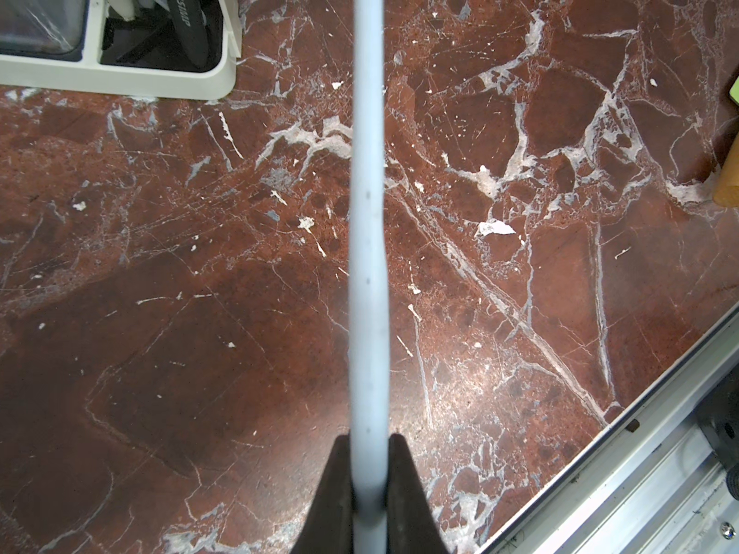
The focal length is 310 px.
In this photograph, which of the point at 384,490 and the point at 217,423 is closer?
the point at 384,490

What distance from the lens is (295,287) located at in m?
0.194

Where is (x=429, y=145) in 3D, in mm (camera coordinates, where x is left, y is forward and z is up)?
(-43, 222, 88)

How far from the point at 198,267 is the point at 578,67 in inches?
12.71

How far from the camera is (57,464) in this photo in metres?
0.162

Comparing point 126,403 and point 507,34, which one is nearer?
point 126,403

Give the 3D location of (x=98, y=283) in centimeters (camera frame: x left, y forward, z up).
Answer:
(15.3, 17.6, -0.3)

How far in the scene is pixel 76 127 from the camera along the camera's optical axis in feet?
0.605

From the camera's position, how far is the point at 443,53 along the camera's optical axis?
0.234 meters

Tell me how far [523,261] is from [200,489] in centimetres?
24.1

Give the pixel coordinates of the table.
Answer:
(171, 335)

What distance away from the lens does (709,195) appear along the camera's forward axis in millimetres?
260

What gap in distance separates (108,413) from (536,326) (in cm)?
26.6

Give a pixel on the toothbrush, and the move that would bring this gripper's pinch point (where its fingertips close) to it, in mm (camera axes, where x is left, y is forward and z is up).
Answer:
[367,192], offset (1, -21, 69)

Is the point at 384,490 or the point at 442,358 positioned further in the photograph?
the point at 442,358

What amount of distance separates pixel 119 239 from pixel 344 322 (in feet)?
0.455

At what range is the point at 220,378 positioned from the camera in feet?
0.591

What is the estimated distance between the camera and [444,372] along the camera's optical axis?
0.664 ft

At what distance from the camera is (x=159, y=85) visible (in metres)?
0.185
